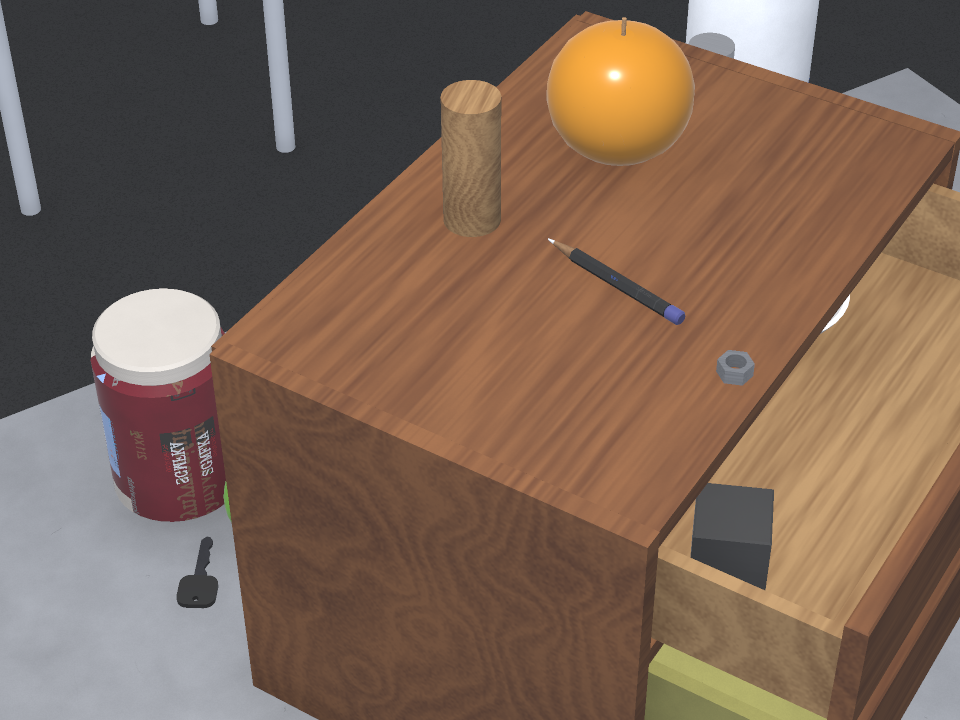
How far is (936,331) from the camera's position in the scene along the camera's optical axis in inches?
43.71

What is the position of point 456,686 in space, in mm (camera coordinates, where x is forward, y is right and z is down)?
(1031, -13, 174)

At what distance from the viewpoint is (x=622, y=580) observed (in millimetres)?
900

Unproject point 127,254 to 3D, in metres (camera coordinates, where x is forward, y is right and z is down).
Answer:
(2.660, -0.485, -0.145)

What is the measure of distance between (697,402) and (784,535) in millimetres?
96

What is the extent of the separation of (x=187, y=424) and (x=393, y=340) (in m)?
0.25

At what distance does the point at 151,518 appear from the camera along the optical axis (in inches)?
49.02

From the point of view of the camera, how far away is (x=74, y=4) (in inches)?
123.84

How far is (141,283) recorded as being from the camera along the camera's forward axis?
261.3 centimetres

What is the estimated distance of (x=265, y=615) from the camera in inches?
43.17

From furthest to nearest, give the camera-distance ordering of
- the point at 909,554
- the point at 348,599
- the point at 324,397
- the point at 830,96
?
the point at 830,96
the point at 348,599
the point at 324,397
the point at 909,554

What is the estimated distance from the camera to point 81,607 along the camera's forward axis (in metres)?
1.20

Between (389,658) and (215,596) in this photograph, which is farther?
(215,596)

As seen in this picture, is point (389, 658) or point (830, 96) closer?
point (389, 658)

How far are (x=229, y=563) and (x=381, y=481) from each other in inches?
11.67

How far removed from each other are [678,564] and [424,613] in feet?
0.54

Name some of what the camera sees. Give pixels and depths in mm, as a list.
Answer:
- cylinder (471, 157): 1012 mm
- pencil (622, 283): 1006 mm

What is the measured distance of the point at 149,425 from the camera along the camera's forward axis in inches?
46.75
